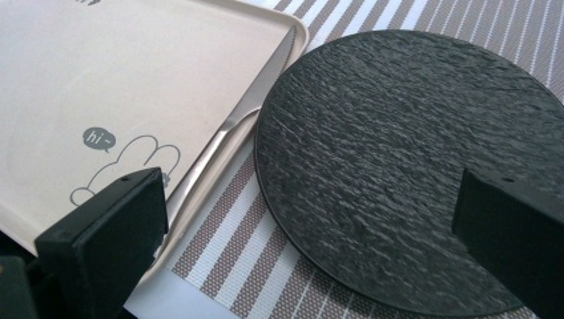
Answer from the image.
<question>What is the depth separation between the spot at pixel (450, 275) and the spot at pixel (84, 23), the farther of the two?</question>
<answer>approx. 14.9 centimeters</answer>
<question>What is the depth separation between the spot at pixel (274, 176) and the spot at pixel (92, 52), the farther of the two?</question>
<answer>approx. 9.5 centimeters</answer>
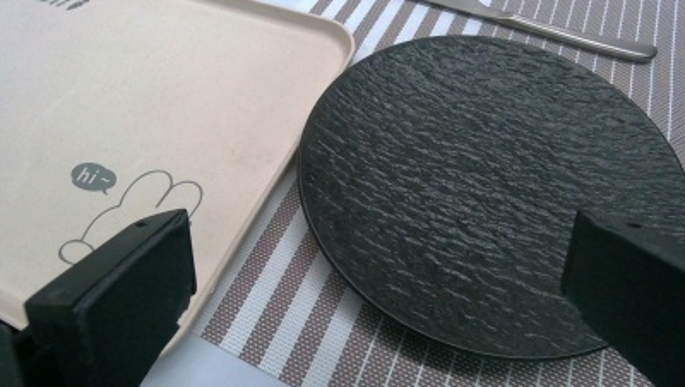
<question>What is the depth separation between the spot at pixel (112, 329) and the spot at pixel (406, 221), the farther of the two?</question>
<answer>approx. 13.8 centimeters</answer>
<question>What is the depth separation between the spot at pixel (648, 238) and the spot at pixel (440, 250), the farther of the two?</question>
<answer>approx. 11.8 centimeters</answer>
